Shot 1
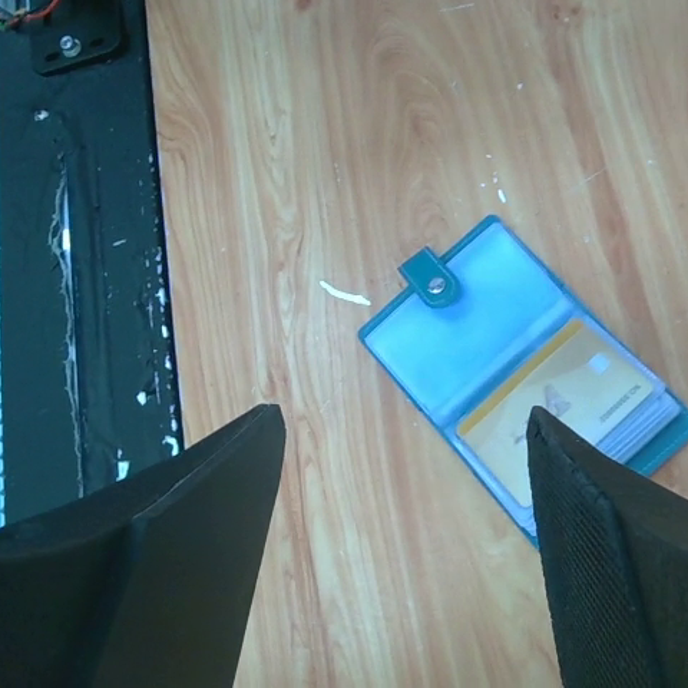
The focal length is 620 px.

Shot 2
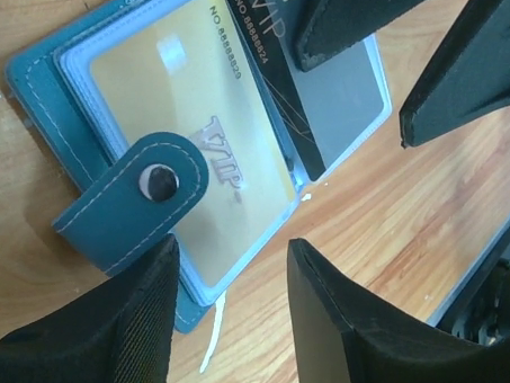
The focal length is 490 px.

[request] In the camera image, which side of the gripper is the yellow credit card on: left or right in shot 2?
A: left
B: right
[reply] A
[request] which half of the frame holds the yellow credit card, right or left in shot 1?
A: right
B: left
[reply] A
